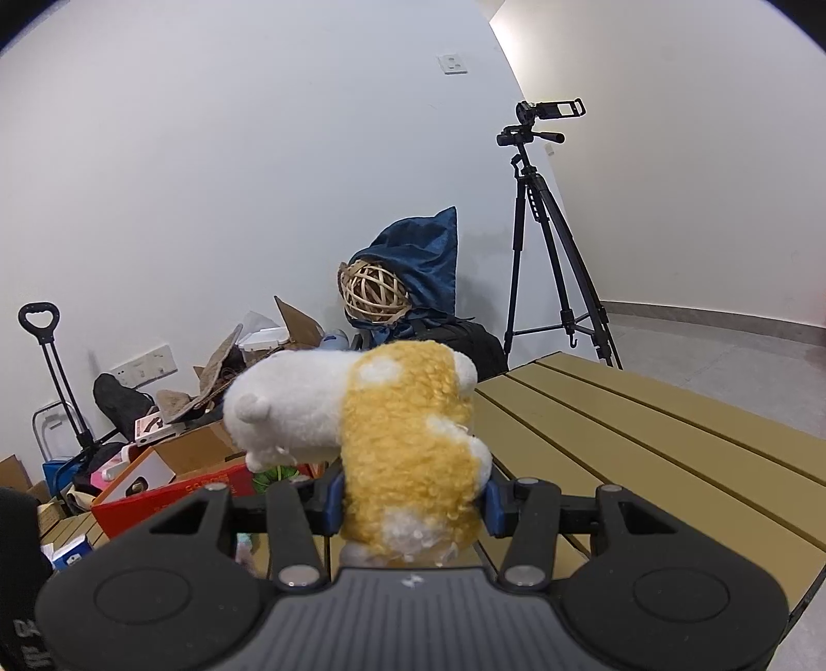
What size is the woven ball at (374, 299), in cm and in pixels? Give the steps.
Real span ≈ 17.1 cm
Edge pixels: (366, 260), (380, 322)
Apparent span = √((380 − 366)² + (322 − 260)²) = 64 px
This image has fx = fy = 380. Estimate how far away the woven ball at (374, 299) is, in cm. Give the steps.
Depth = focal length × real span / apparent span = 380 × 17.1 / 64 = 101.5 cm
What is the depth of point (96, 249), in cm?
89.8
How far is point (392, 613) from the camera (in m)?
0.048
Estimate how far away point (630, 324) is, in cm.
225.6
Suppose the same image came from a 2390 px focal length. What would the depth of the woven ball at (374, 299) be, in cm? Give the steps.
Depth = focal length × real span / apparent span = 2390 × 17.1 / 64 = 638.6 cm
